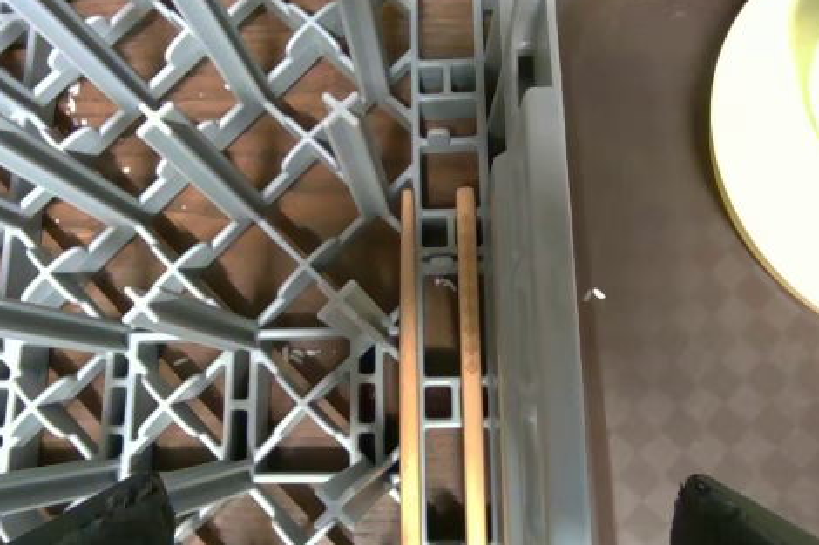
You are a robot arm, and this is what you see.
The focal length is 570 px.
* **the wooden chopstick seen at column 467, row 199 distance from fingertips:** 152 mm
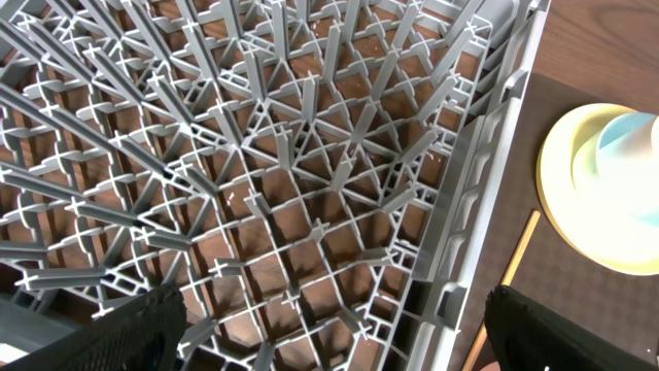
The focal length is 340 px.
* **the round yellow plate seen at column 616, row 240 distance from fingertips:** 396 mm
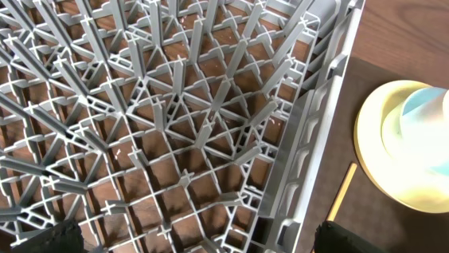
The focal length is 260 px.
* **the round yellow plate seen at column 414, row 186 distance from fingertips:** 395 mm
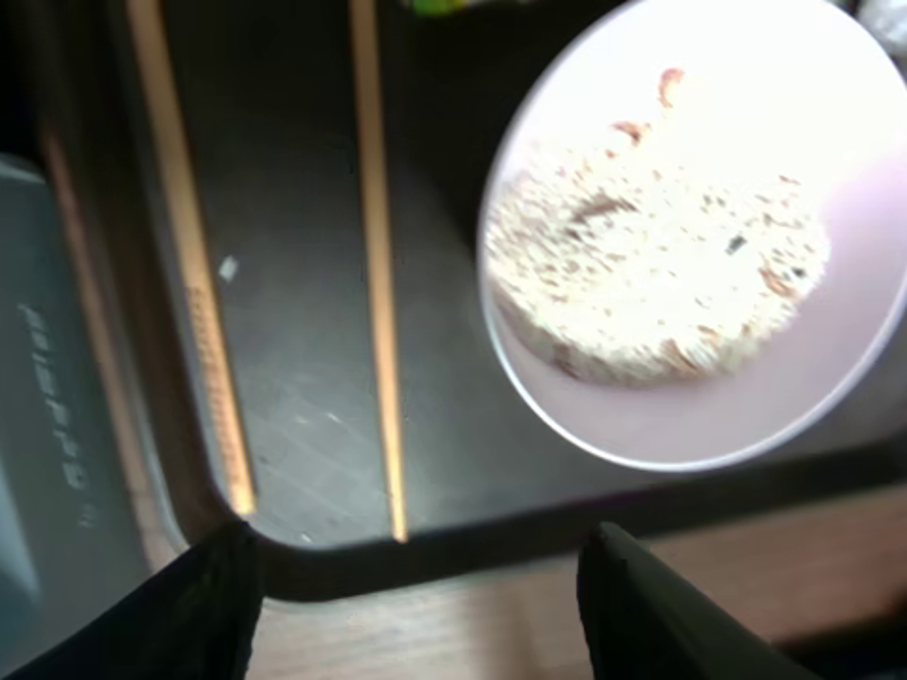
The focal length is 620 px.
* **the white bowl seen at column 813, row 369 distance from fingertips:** 145 mm
